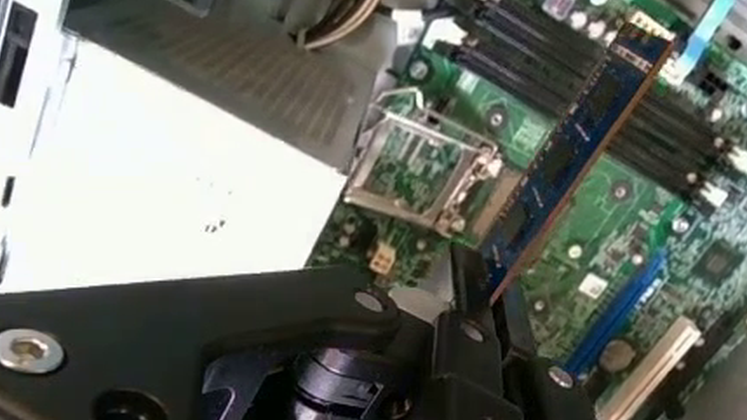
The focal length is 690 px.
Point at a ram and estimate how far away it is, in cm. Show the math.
Location: (563, 159)
Endpoints: (491, 271), (651, 34)
Apparent size = sqrt((651 - 491)^2 + (271 - 34)^2) = 286 px
Real size ≈ 5.5 cm
Distance from the camera = focal length * real size / apparent size = 690 * 5.5 / 286 = 13.3 cm
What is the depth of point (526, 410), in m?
0.115
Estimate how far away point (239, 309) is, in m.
0.093
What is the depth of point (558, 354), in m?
0.401
